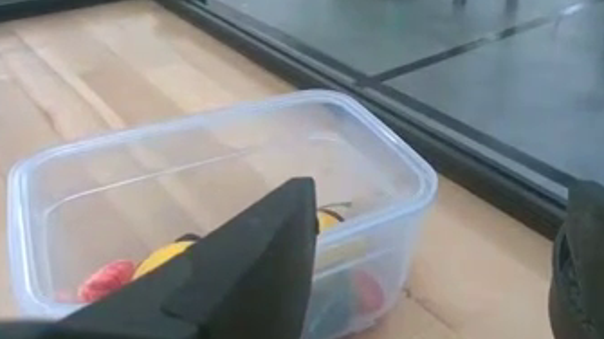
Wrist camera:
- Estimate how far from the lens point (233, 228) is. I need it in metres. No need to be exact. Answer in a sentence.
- The camera is separated from point (233, 228) by 0.09 metres.
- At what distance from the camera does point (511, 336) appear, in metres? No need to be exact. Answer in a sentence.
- From where the picture was taken, point (511, 336) is about 0.29 metres away.
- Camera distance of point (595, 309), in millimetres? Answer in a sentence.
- Point (595, 309) appears at a camera distance of 89 millimetres.
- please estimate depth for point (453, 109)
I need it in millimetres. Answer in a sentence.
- Point (453, 109) sits 2221 millimetres from the camera.
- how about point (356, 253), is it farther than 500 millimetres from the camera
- no
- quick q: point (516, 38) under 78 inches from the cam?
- no
